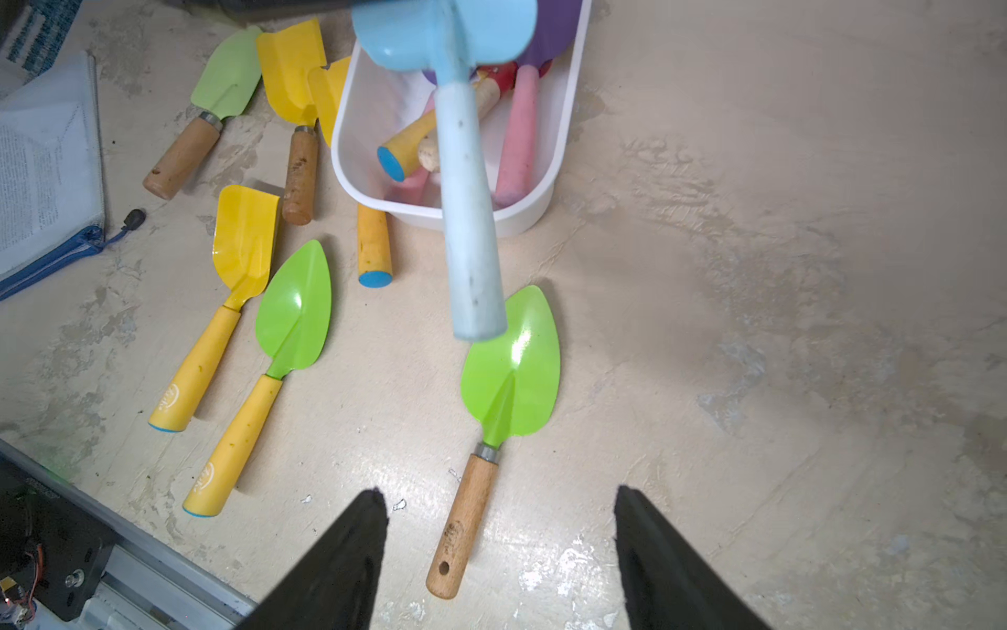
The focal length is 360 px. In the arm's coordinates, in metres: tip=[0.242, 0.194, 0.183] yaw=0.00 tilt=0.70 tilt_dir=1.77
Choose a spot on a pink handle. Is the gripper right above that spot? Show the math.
Pink handle: pixel (519, 140)
Spot straight below the gripper: (537, 440)
Error right in the picture ≈ -0.007 m
Error up in the picture ≈ 0.201 m
Picture right, in the arm's axes = (cos(yaw), sin(yaw)) = (cos(0.00), sin(0.00)) = (1.000, 0.000)
Picture up, in the arm's axes = (-sin(yaw), cos(yaw)) = (0.000, 1.000)
Move = error right × picture right + error up × picture up = -0.007 × (1.000, 0.000) + 0.201 × (0.000, 1.000) = (-0.007, 0.201) m
Goal = tip + move = (0.242, 0.194) + (-0.007, 0.201) = (0.235, 0.395) m
Distance to move = √((-0.007)² + 0.201²) = 0.201 m
Lined up (within 0.02 m)? 0.201 ≥ 0.02, so no
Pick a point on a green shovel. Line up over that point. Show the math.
Green shovel: pixel (295, 311)
Spot straight below the gripper: (537, 440)
Error right in the picture ≈ -0.206 m
Error up in the picture ≈ 0.095 m
Picture right, in the arm's axes = (cos(yaw), sin(yaw)) = (cos(0.00), sin(0.00)) = (1.000, 0.000)
Picture up, in the arm's axes = (-sin(yaw), cos(yaw)) = (0.000, 1.000)
Move = error right × picture right + error up × picture up = -0.206 × (1.000, 0.000) + 0.095 × (0.000, 1.000) = (-0.206, 0.095) m
Goal = tip + move = (0.242, 0.194) + (-0.206, 0.095) = (0.036, 0.289) m
Distance to move = √((-0.206)² + 0.095²) = 0.227 m
Lined up already (within 0.02 m)? 0.227 ≥ 0.02, so no
